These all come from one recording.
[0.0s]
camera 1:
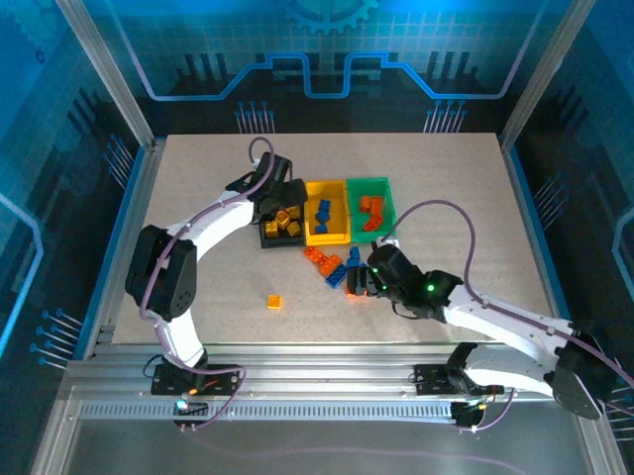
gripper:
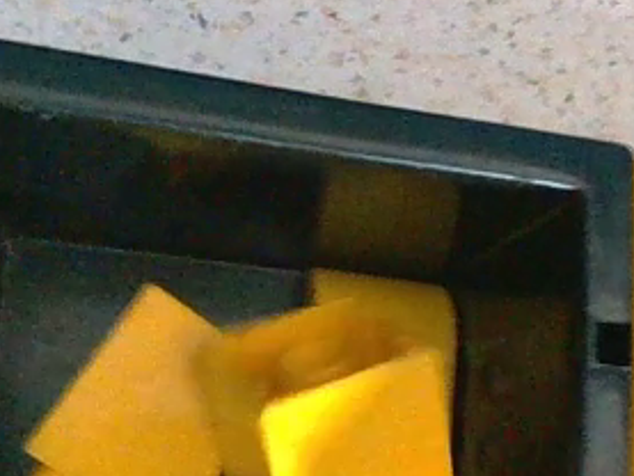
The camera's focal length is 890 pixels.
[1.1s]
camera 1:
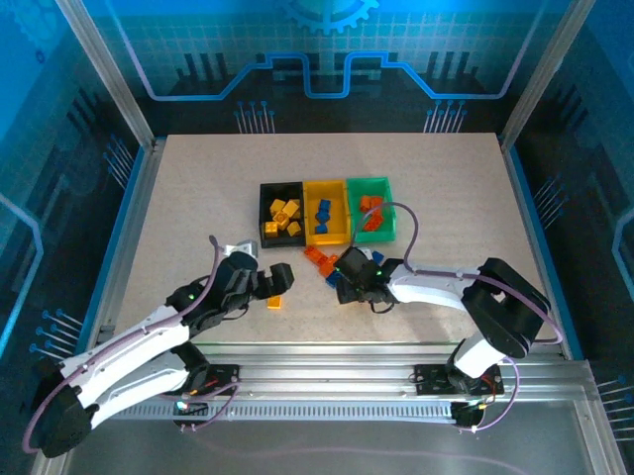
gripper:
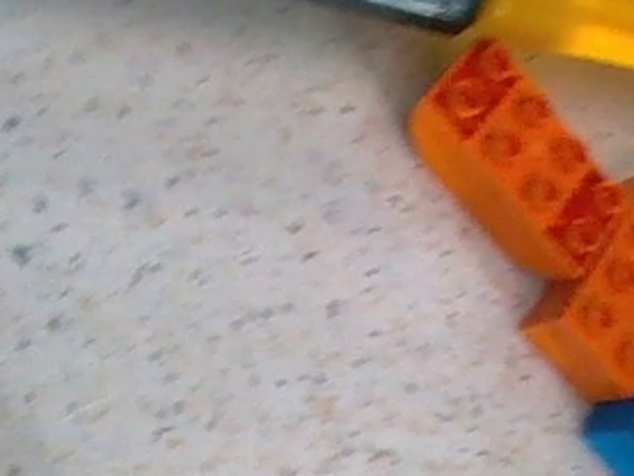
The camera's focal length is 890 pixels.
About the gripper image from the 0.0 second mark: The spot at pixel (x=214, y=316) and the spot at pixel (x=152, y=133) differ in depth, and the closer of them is the spot at pixel (x=152, y=133).
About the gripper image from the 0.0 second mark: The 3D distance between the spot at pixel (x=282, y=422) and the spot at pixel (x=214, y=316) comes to seven centimetres.
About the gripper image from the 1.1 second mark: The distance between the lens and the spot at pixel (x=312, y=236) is twenty-two centimetres.
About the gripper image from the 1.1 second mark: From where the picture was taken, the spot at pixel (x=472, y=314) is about twenty-four centimetres away.
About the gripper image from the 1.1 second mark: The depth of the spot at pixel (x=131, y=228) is twenty centimetres.
